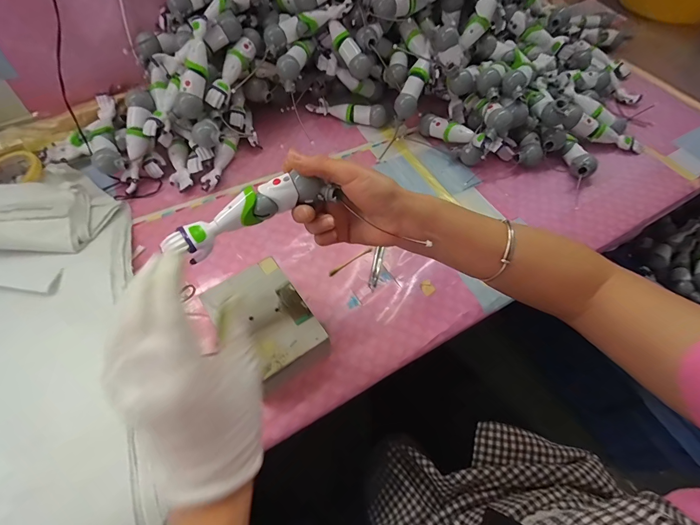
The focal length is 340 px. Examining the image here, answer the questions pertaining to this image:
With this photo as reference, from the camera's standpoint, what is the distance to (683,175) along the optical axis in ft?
1.888

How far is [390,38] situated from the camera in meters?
0.614

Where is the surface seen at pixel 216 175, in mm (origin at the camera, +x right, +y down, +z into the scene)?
(-203, -133, 523)

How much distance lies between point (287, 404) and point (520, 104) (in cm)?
53.9

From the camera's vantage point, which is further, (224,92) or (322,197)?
(224,92)

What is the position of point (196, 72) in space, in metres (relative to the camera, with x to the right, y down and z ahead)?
(-0.219, -0.270, 0.488)

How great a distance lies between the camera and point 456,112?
605 mm

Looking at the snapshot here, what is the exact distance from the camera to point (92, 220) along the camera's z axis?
1.547 ft

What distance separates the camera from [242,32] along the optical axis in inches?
20.73

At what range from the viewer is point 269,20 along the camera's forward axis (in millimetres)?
571

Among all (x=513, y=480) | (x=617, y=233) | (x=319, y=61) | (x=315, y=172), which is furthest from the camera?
(x=319, y=61)

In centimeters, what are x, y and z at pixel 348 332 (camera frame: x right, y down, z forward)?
(-0.1, 8.5, 41.6)

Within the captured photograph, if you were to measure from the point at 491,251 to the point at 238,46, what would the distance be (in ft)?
1.617

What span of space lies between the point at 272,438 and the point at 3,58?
2.113ft

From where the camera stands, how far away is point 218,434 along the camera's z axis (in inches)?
7.79

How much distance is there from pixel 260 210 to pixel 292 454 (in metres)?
0.508

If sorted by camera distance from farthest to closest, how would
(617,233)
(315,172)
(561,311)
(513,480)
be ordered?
(617,233) > (513,480) > (561,311) > (315,172)

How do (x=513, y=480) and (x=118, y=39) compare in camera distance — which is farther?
(x=118, y=39)

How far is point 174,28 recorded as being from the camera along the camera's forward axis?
1.731ft

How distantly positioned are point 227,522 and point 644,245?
94.3cm

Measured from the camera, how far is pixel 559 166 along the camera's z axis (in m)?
0.558

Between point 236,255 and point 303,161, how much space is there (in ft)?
0.731

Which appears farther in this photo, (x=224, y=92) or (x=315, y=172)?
(x=224, y=92)
